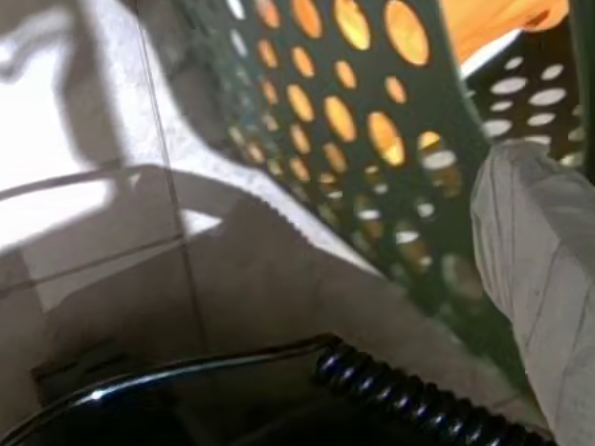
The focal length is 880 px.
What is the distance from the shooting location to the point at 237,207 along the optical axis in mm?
565

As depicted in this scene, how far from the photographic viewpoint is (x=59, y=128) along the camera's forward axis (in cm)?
50.0

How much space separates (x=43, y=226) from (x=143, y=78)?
0.354ft

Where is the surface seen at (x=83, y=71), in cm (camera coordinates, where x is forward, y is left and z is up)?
(50.2, 12.5, 9.0)

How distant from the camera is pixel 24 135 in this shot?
489mm

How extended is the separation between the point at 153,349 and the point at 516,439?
0.282 m

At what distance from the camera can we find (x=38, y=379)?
0.484 meters

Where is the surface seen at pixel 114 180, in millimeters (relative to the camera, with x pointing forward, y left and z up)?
(523, 111, 26)

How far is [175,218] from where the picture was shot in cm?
54.8

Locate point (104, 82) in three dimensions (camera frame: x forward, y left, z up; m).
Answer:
(0.510, 0.115, 0.084)

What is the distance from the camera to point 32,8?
480 mm

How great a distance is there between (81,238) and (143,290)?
0.179 feet

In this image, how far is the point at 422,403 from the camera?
32.3 cm

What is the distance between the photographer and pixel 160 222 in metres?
0.544

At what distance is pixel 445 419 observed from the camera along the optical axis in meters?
0.322

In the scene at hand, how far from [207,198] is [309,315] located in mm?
111
